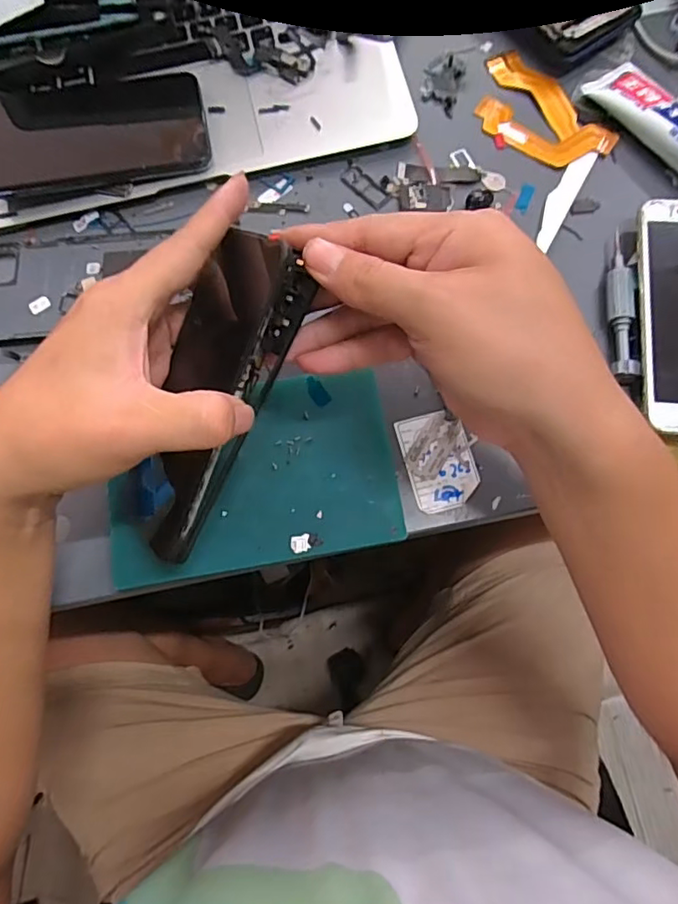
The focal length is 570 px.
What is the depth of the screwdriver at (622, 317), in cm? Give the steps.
Edge pixels: (618, 232), (627, 393)
Real size parallel to the image plane ≈ 10.1 cm
Apparent size = √((627 − 618)² + (393 − 232)²) = 161 px
Distance from the camera = focal length × real size ÷ apparent size = 570 × 10.1 ÷ 161 = 35.8 cm
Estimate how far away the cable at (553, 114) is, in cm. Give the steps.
Edge pixels: (485, 64), (612, 151)
Real size parallel to the image plane ≈ 10.9 cm
Apparent size = √((612 − 485)² + (151 − 64)²) = 154 px
Distance from the camera = focal length × real size ÷ apparent size = 570 × 10.9 ÷ 154 = 40.3 cm
